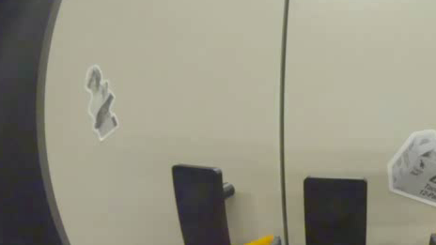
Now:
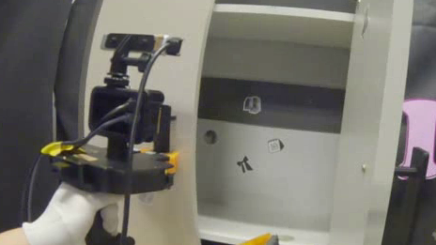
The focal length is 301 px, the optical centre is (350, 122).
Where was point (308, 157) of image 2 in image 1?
out of view
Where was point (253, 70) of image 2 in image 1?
hidden
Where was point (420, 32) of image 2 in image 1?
out of view
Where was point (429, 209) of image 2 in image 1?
out of view
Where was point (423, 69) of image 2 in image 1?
out of view
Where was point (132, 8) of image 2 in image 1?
out of view
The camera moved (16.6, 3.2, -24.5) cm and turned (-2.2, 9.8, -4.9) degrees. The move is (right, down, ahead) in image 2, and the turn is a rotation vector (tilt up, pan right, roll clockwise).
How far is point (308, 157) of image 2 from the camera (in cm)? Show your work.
Same point in image 1: out of view, so can't triangulate
Estimated depth ~ 74.8 cm
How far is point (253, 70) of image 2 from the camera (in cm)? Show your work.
Same point in image 1: hidden, so can't triangulate
Estimated depth ~ 71.0 cm
